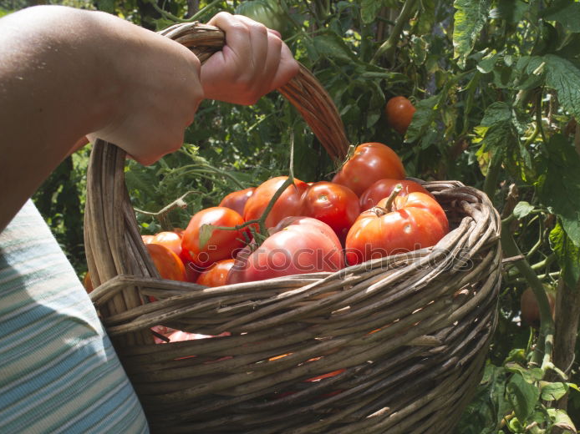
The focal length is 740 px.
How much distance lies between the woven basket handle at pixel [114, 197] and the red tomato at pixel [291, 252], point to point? Looks like 17.2 centimetres.
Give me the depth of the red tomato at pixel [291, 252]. The depth is 71.0 centimetres.
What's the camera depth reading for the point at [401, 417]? It's roughly 64.8 centimetres from the lens.
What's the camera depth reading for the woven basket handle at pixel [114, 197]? Somewhere near 63.1 centimetres.
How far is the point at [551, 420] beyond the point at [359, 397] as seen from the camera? Roughly 21.3 centimetres farther from the camera.
